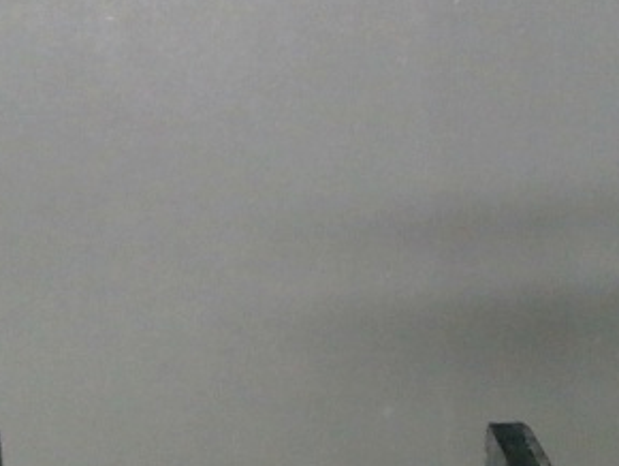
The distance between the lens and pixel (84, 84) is 55.8 cm.
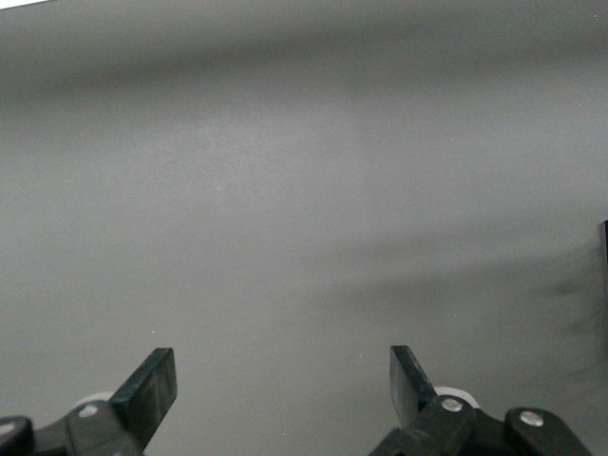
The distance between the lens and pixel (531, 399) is 57.5 cm.
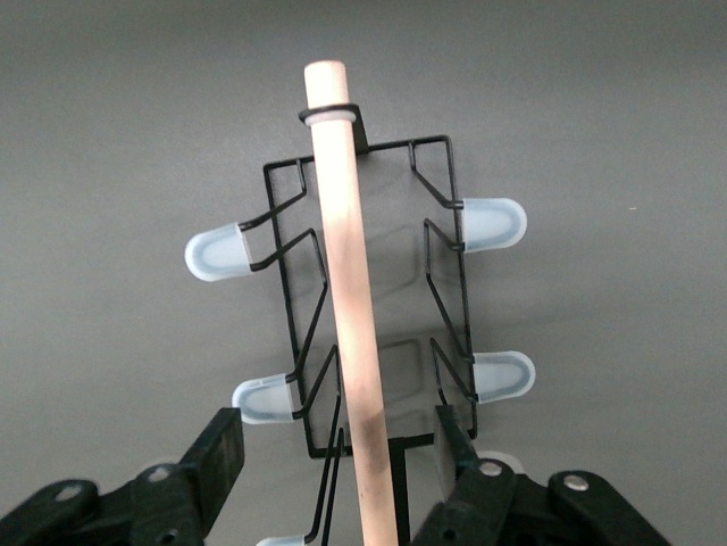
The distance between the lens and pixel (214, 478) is 12.9 cm.
